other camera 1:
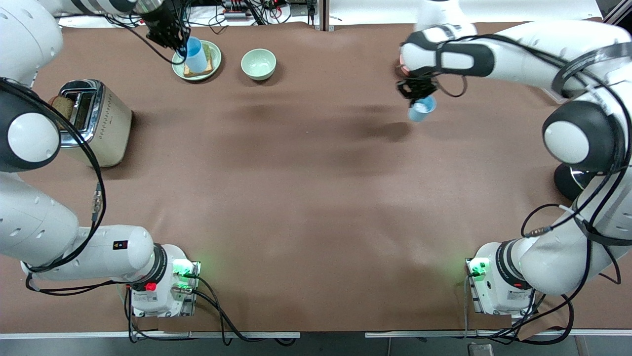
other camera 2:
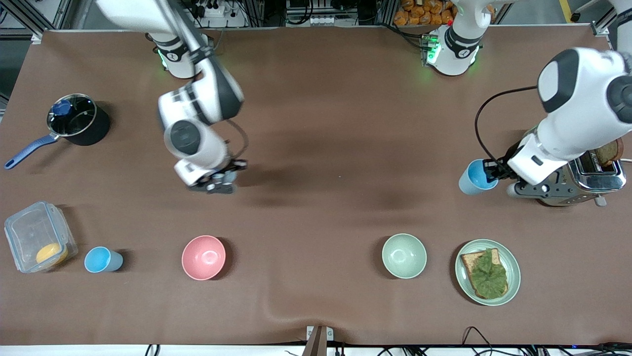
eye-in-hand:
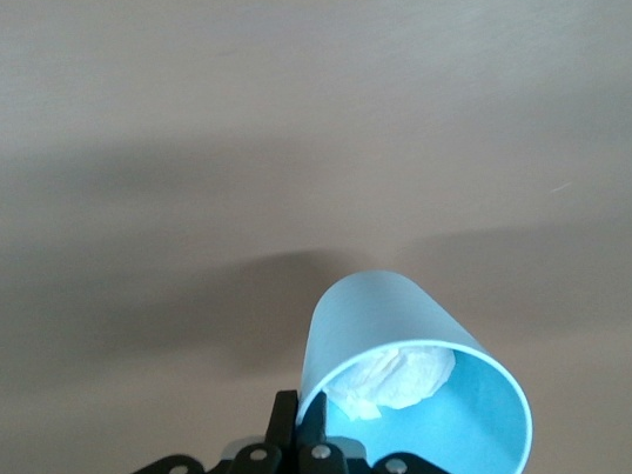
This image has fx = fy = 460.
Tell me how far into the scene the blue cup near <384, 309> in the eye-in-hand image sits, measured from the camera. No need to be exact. Close to 0.16 m.
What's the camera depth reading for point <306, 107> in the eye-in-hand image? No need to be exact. The depth is 0.25 m.
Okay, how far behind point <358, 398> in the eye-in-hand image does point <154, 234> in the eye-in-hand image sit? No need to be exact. I'd say 0.08 m.
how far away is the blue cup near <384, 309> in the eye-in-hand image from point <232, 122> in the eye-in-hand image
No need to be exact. I get 0.14 m.
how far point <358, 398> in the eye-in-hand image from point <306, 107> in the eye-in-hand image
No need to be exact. I get 0.15 m.
